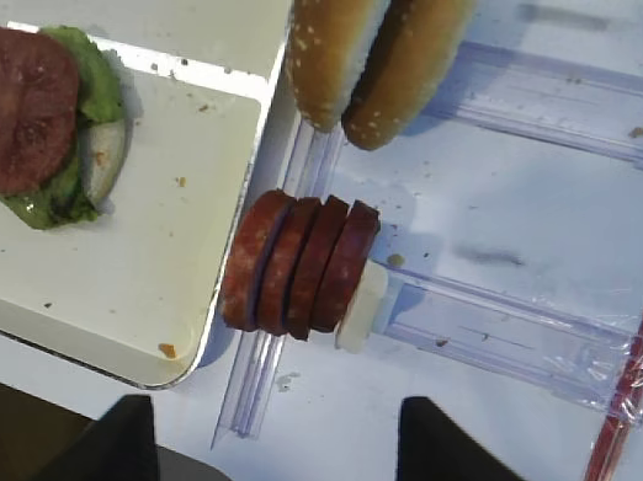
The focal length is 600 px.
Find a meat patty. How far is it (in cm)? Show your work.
Location: (16, 99)
Edge pixels: (3, 193), (26, 33)
Span in the image = sqrt((26 - 3)^2 + (193 - 33)^2) = 162 px
Physical span: about 8.0 cm
Distance = focal length * physical span / span in the image = 600 * 8.0 / 162 = 29.6 cm
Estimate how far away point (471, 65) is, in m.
0.281
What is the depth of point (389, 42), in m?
0.210
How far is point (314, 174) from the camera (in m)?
0.303
